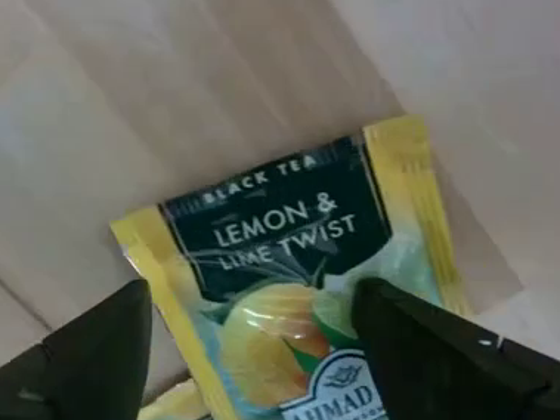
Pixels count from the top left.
I want to know how far pixel column 6, row 178 is from the camera. Answer: 9.6cm.
How far away does the green-and-yellow sachet @ column 305, row 323 sit from the point where this was shot? Answer: 10.8cm.
Checking: how far is pixel column 466, row 49 from my camera right now? Answer: 9.4cm.
